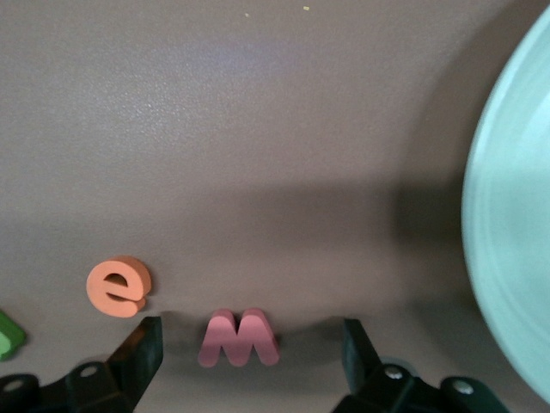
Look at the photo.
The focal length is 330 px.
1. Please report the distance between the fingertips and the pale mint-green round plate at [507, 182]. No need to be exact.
13 cm
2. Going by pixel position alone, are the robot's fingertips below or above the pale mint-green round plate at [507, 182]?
below
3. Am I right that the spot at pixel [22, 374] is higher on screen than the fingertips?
no
